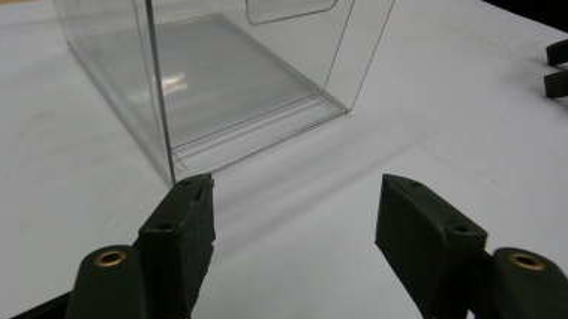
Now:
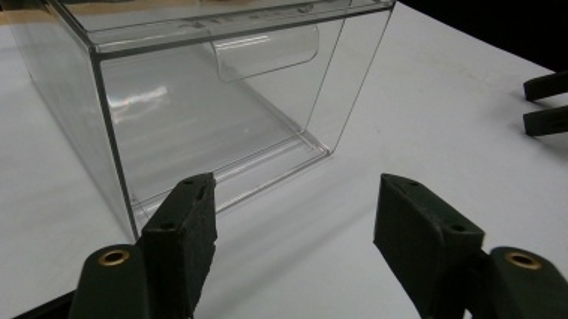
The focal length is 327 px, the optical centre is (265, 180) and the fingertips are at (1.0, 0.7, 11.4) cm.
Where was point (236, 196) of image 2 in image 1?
[259, 146]
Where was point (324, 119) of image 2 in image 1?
[341, 81]
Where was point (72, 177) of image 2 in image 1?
[111, 129]
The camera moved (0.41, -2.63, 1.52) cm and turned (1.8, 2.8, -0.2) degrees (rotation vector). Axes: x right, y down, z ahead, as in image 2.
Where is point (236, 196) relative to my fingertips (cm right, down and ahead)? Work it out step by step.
Same point in image 1: (259, 146)
Lens distortion: small
With the camera's turn undone = (259, 146) rotated by (-1.8, -2.8, 0.2) degrees = (243, 156)
Disparity in y = 156 - 196 = -40 px
Pixels from centre = 156 - 180 = -24 px
Depth = (focal length × move down - pixels from centre × move ahead) / disparity = (327 × (-2.63) - (-24) × 1.52) / (-40) = (-860.01 - (-36.48)) / (-40) = -823.53 / (-40) = 20.6 cm
Right of the camera = (x - centre x) × depth / focal length = (236 - 265) × 20.6 / 327 = -1.8 cm
Down from the camera = (y - centre y) × depth / focal length = (196 - 180) × 20.6 / 327 = 1.0 cm
From the fingertips = (right, down, depth) - fingertips = (-1.8, 1.0, 20.6) - (1.0, 0.7, 11.4) = (-2.8, 0.3, 9.2) cm
If I closed now, would that point be between the fingertips? no
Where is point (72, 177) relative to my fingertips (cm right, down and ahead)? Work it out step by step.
Same point in image 1: (111, 129)
Lens distortion: small
With the camera's turn undone = (111, 129) rotated by (-1.8, -2.8, 0.2) degrees = (92, 138)
Disparity in y = 138 - 177 = -39 px
Pixels from centre = 138 - 180 = -42 px
Depth = (focal length × move down - pixels from centre × move ahead) / disparity = (327 × (-2.63) - (-42) × 1.52) / (-39) = (-860.01 - (-63.84)) / (-39) = -796.17 / (-39) = 20.4 cm
Right of the camera ≈ -12.2 cm
Down from the camera ≈ -0.2 cm
From the fingertips = (right, down, depth) - fingertips = (-12.2, -0.2, 20.4) - (1.0, 0.7, 11.4) = (-13.2, -0.9, 9.0) cm
If I closed now, would that point be between the fingertips? no
